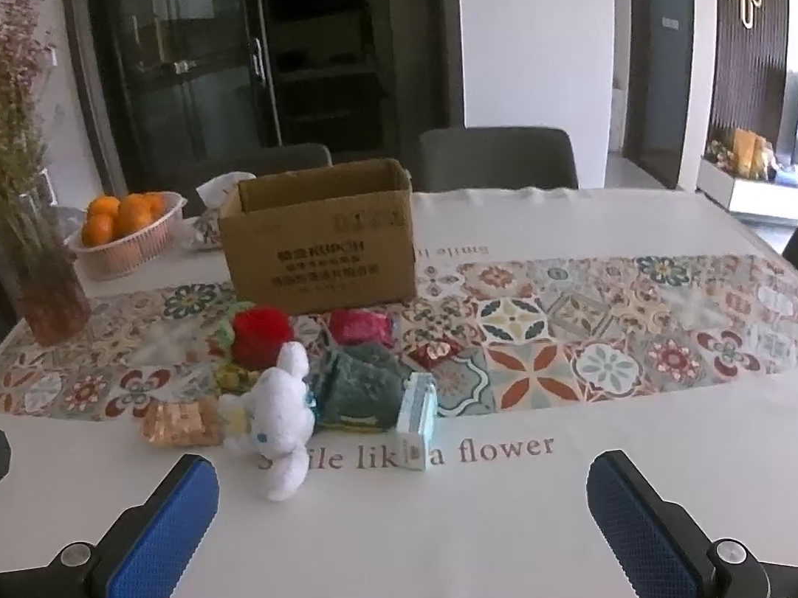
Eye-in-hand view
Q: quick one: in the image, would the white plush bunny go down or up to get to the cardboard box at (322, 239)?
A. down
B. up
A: B
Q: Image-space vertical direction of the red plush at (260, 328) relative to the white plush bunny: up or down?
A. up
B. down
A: A
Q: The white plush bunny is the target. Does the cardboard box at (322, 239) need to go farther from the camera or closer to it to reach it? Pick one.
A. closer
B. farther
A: A
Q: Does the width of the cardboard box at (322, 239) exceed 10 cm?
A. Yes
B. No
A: A
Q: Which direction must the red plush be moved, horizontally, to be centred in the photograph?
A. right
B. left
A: A
